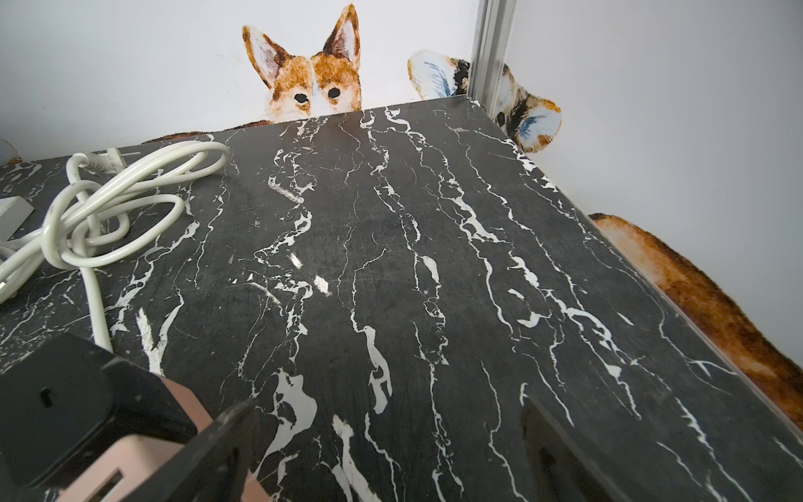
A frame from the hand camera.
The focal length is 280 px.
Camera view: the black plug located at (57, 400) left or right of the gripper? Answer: Easy: left.
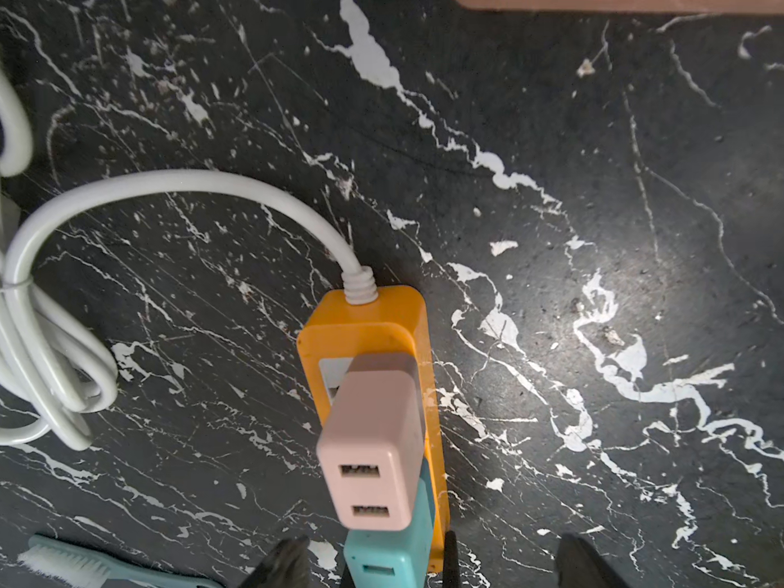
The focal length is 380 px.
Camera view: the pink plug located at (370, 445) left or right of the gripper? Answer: Easy: left.
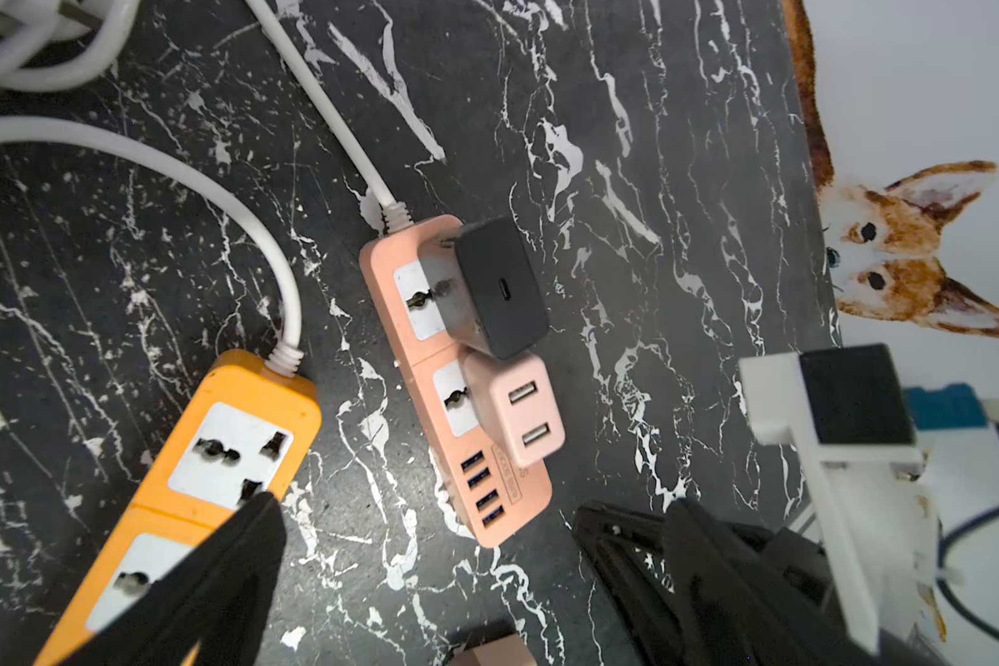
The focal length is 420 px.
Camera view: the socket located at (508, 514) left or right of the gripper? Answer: Easy: right.
